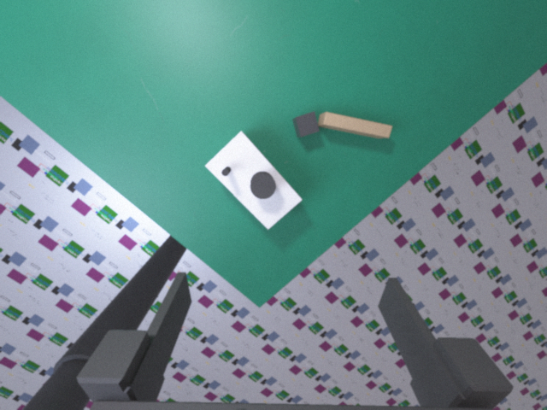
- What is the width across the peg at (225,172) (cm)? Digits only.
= 0.9
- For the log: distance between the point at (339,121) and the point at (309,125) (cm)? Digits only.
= 4.2
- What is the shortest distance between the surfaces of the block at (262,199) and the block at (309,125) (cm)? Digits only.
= 5.7
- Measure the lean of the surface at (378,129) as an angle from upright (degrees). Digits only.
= 90
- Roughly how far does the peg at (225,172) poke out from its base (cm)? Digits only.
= 3.1
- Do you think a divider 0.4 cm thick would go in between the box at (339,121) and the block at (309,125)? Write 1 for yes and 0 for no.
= 1
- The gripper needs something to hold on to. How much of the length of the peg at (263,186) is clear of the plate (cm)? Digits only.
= 2.5
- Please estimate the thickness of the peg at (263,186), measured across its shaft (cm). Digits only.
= 3.2
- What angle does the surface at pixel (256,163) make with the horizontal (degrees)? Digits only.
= 0
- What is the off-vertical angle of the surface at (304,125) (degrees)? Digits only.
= 90
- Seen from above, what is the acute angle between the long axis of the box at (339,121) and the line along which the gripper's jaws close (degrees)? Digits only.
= 8
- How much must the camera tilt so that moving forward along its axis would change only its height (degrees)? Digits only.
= 17
